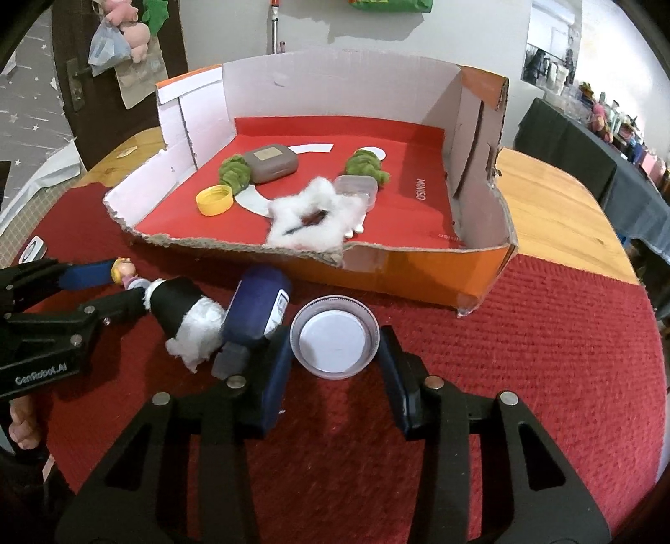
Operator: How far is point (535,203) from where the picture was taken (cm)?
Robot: 21 cm
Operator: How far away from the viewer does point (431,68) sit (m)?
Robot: 0.18 m
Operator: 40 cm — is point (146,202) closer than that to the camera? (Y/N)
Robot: Y
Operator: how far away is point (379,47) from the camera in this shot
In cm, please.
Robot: 80 cm
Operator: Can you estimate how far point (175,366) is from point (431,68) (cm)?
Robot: 32 cm
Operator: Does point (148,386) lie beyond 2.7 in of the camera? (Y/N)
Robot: Y
